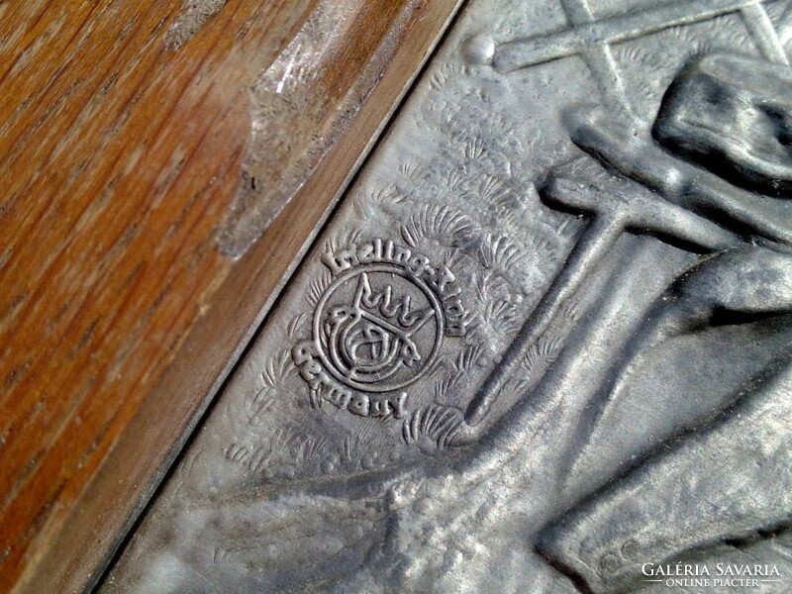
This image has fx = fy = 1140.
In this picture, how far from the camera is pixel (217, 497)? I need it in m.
0.076 metres.

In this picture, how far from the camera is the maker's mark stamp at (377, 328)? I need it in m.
0.080 metres.

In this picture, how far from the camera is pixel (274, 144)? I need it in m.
0.071 metres.

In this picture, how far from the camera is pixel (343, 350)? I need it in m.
0.079 metres.

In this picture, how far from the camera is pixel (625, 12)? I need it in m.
0.086 metres.

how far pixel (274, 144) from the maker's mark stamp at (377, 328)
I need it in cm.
1.6 centimetres.

